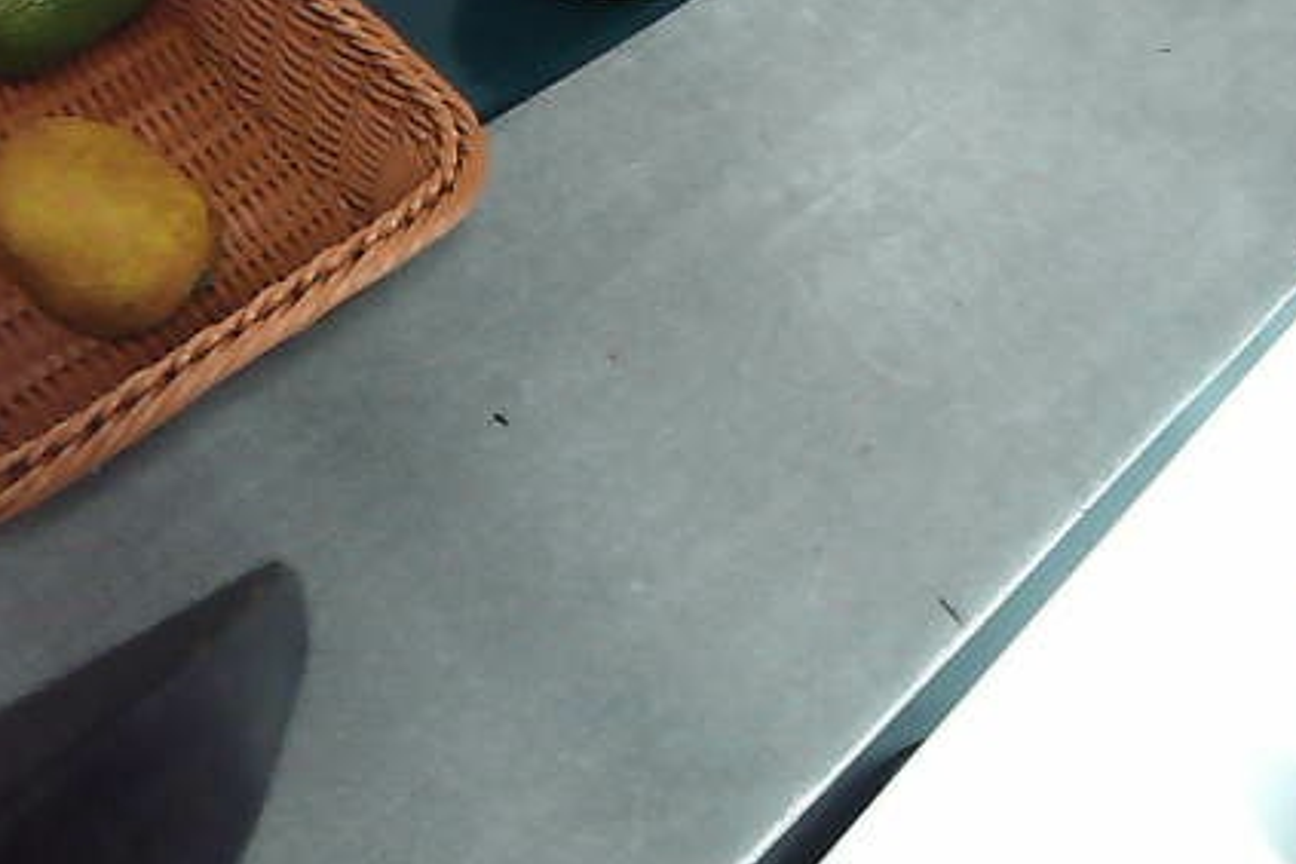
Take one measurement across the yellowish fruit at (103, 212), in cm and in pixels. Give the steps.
True span ≈ 5.5 cm
Edge pixels: (35, 300), (151, 151)
Apparent span = √((151 − 35)² + (300 − 151)²) = 189 px
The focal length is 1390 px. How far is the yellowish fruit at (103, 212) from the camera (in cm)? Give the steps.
Distance from the camera = focal length × true span / apparent span = 1390 × 5.5 / 189 = 40.4 cm
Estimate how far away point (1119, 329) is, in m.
0.513
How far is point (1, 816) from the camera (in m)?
0.084
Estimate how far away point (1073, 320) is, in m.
0.511
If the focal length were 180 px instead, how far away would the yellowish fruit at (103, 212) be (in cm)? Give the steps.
Distance from the camera = focal length × true span / apparent span = 180 × 5.5 / 189 = 5.2 cm
